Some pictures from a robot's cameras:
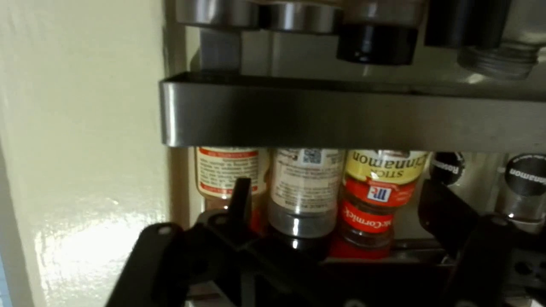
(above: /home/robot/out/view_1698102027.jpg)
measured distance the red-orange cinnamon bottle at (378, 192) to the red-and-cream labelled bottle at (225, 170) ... 0.085 m
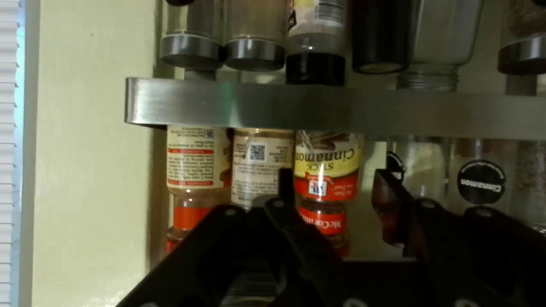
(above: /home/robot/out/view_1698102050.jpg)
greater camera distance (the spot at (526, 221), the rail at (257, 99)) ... the spot at (526, 221)
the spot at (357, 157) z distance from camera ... 0.197 m
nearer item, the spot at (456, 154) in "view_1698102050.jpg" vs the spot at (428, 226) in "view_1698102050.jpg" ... the spot at (428, 226) in "view_1698102050.jpg"
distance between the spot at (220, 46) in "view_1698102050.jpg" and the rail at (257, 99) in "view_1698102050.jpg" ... 0.075 m
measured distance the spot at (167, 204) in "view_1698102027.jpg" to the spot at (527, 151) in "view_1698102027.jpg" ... 0.197 m
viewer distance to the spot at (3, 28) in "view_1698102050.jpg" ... 0.336 m
